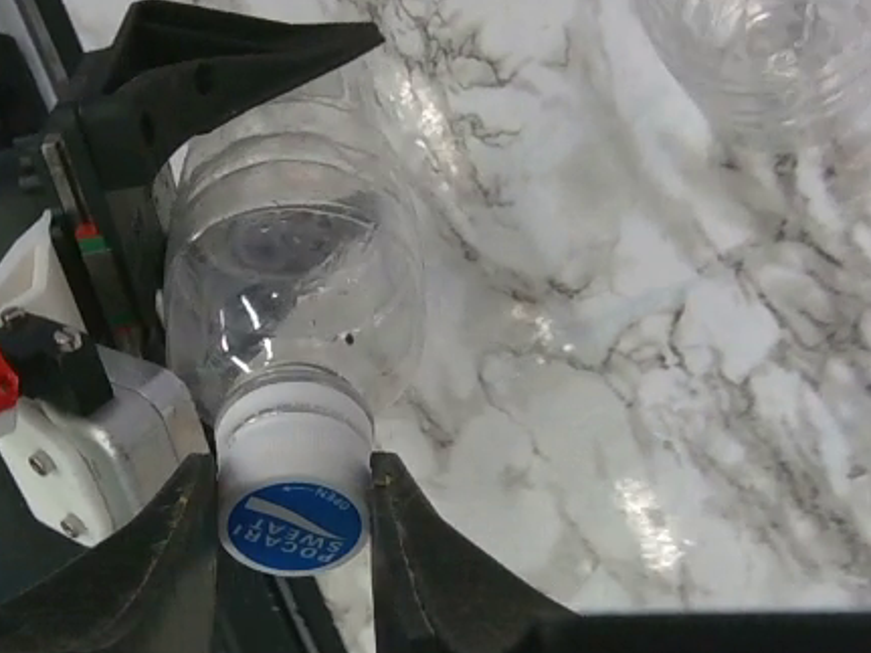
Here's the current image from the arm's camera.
If a marble started at the blue-topped bottle cap @ (296,526) and rolled straight toward the left edge of the photo, would it cross the photo's centre line?
(A) yes (B) no
Answer: B
To move the blue-topped bottle cap @ (296,526) away from the middle of the image, do I slide it right or left?
(A) right (B) left
Answer: B
